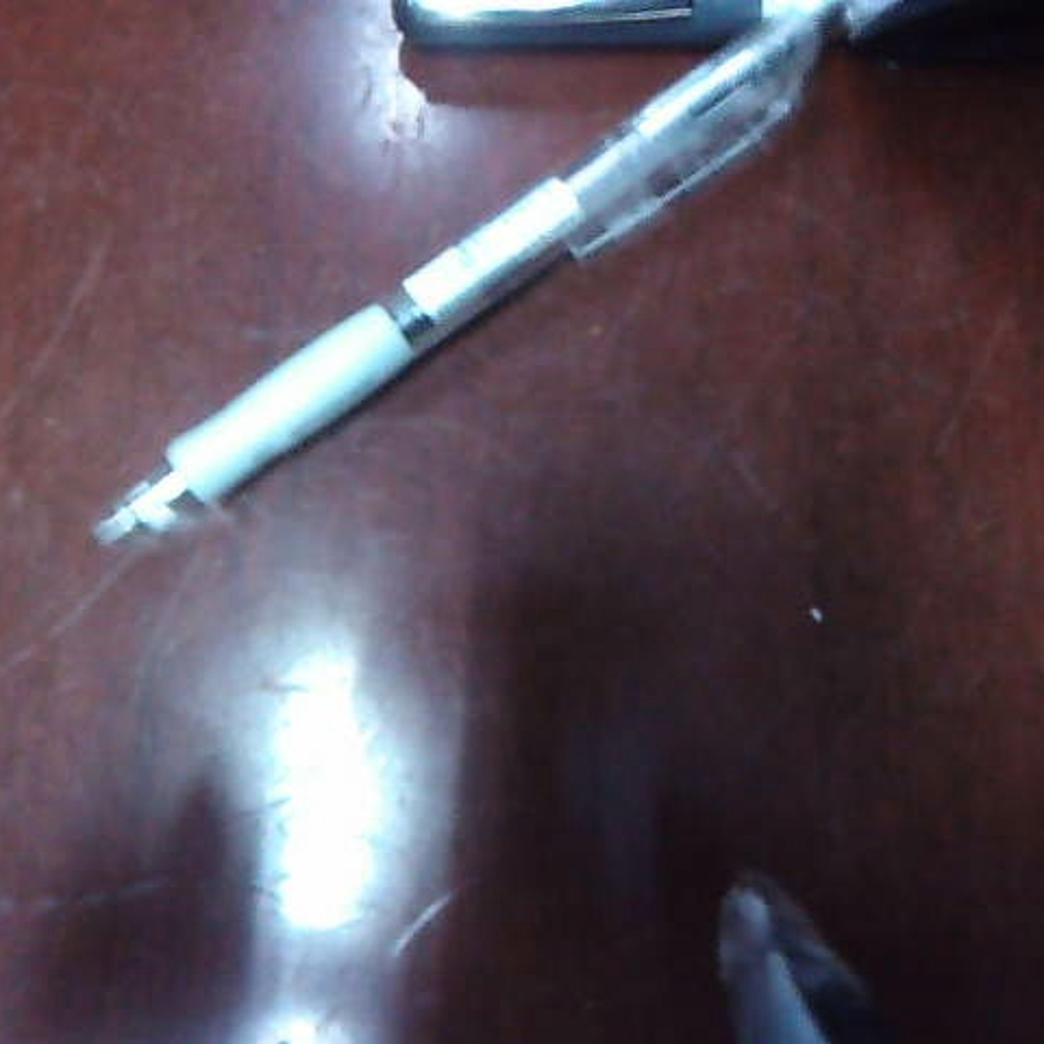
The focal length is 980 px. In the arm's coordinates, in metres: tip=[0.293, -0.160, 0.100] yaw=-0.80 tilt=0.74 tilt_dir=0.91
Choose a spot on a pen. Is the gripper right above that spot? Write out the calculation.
Pen: at (694, 129)
Where the gripper would land: (431, 860)
Gap right in the image ≈ 0.041 m
Gap up in the image ≈ 0.114 m
Image right, in the arm's axes = (cos(yaw), sin(yaw)) = (cos(-0.80), sin(-0.80)) = (0.697, -0.717)
Image up, in the arm's axes = (-sin(yaw), cos(yaw)) = (0.717, 0.697)
Move = gap right × image right + gap up × image up = 0.041 × (0.697, -0.717) + 0.114 × (0.717, 0.697) = (0.110, 0.050) m
New position = tip + move = (0.293, -0.160) + (0.110, 0.050) = (0.403, -0.110) m
Length of the move = √(0.110² + 0.050²) = 0.121 m
Lined up (within 0.02 m)? 0.121 ≥ 0.02, so no
